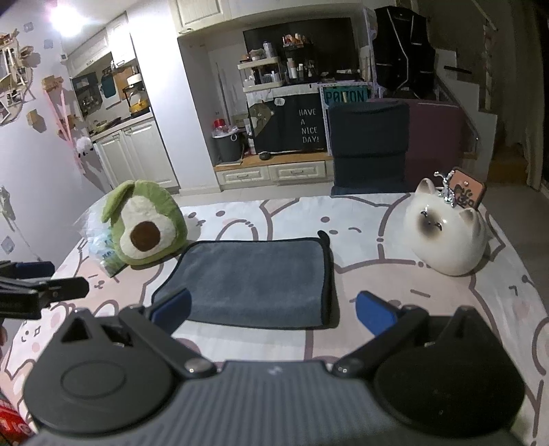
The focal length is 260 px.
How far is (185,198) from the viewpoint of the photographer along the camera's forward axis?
93.37 inches

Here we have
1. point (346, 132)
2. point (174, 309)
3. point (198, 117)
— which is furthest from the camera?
point (198, 117)

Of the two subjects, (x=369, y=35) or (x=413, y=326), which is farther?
(x=369, y=35)

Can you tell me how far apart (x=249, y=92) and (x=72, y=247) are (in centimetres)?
166.7

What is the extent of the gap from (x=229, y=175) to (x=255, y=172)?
0.244m

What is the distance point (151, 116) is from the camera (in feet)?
6.337

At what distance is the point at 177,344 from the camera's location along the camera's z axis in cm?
6.6

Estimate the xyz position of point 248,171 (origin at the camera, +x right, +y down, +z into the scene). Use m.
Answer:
(-0.219, -0.531, 2.162)

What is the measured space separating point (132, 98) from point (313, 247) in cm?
257.7

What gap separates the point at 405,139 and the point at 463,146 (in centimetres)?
119.0

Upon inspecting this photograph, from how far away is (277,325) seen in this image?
346 millimetres

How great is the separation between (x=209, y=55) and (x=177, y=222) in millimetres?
2172

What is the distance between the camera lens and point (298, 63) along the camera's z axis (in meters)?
1.642

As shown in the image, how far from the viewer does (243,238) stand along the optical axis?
527 millimetres

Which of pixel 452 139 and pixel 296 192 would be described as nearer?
pixel 452 139

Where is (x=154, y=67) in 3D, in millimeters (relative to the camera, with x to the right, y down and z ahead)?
(-982, -1367, 1612)

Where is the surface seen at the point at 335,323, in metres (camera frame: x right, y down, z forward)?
(0.087, 0.128, 0.341)

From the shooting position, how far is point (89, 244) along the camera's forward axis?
48.0 cm

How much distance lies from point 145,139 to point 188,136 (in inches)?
19.25

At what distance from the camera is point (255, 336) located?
34.8 cm

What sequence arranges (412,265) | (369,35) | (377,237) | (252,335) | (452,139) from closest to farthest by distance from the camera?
(252,335)
(412,265)
(377,237)
(369,35)
(452,139)

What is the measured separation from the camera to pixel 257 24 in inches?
63.93

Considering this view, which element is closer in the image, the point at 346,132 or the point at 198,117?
the point at 346,132
